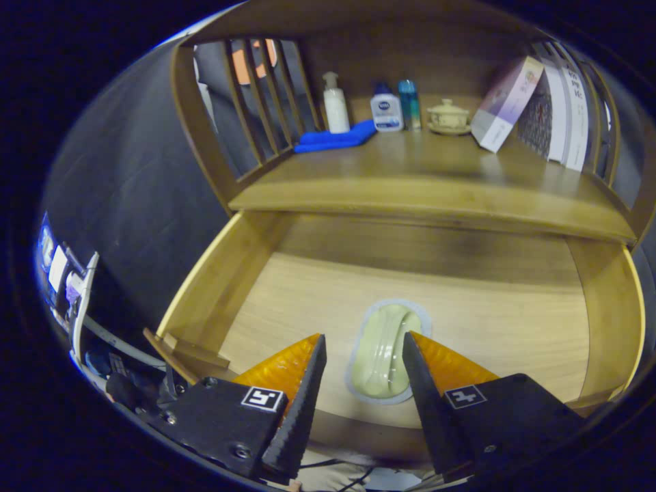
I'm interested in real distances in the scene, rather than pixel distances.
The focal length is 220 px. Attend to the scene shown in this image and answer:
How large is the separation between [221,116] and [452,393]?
126.0 centimetres

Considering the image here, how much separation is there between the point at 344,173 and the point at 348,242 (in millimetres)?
123

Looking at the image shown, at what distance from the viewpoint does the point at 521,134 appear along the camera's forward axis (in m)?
0.24

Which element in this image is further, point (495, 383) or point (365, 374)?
point (365, 374)

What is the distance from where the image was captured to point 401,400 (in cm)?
15.5

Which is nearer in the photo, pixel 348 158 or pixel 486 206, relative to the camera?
pixel 486 206

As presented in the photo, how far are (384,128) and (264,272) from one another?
395 millimetres

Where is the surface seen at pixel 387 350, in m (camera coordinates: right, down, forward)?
(0.057, 0.124, 0.197)

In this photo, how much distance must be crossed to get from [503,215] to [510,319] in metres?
0.15

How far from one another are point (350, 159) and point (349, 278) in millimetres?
193

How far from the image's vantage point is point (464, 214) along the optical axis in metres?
0.16

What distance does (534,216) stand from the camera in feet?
0.41

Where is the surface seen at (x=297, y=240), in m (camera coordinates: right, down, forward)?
(-0.052, -0.011, 0.372)

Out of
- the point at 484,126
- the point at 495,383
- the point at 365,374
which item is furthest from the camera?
the point at 484,126

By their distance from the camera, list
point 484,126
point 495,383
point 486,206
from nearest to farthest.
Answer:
point 495,383 < point 486,206 < point 484,126

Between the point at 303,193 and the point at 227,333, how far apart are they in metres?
0.25

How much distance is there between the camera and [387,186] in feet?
0.70

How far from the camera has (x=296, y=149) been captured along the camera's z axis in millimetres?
384

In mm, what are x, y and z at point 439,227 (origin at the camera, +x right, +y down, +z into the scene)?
(171, -35, 311)

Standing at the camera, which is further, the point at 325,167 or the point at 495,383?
the point at 325,167

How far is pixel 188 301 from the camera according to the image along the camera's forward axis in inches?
8.69

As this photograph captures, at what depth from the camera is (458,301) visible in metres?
0.22

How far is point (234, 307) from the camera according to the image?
0.965ft
